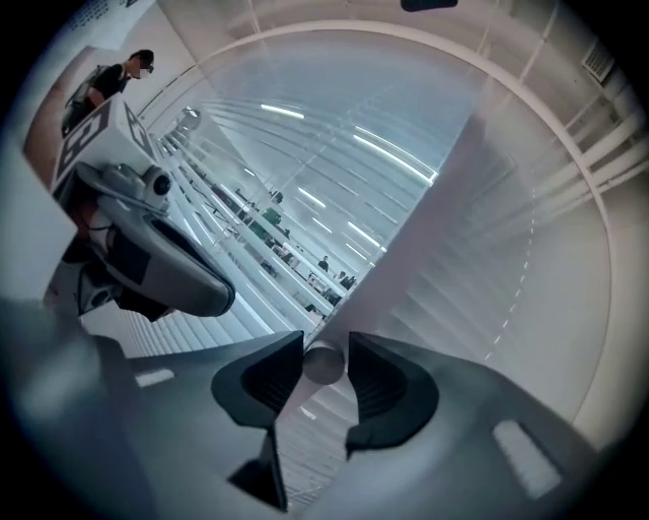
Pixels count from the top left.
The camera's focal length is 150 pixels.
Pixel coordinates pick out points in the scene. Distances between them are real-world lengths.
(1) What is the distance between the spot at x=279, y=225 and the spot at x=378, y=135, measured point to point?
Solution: From the spot at x=279, y=225 to the spot at x=378, y=135 it is 18.1 cm.
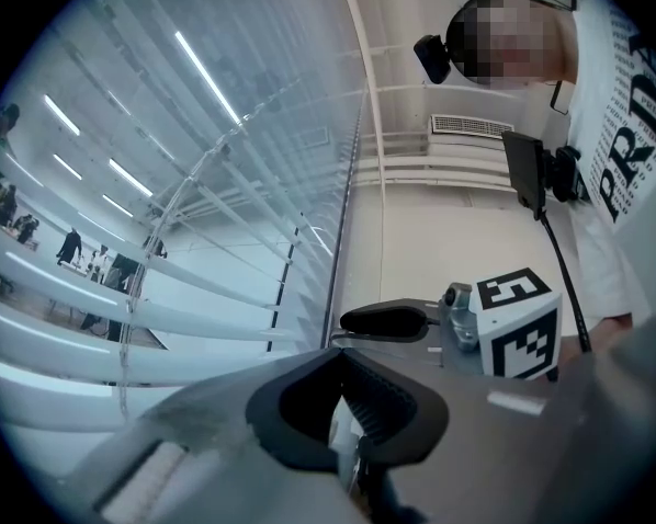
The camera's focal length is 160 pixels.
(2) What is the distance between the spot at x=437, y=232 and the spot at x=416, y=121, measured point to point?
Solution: From the spot at x=437, y=232 to the spot at x=416, y=121 it is 135.8 cm.
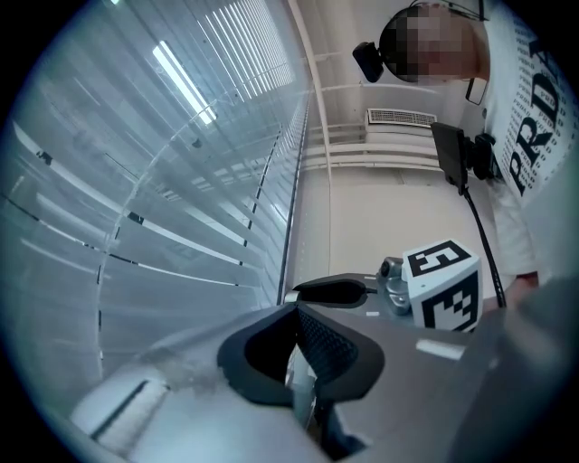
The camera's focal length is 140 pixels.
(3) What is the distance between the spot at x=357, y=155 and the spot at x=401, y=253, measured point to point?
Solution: From the spot at x=357, y=155 to the spot at x=401, y=253 it is 127.4 cm.
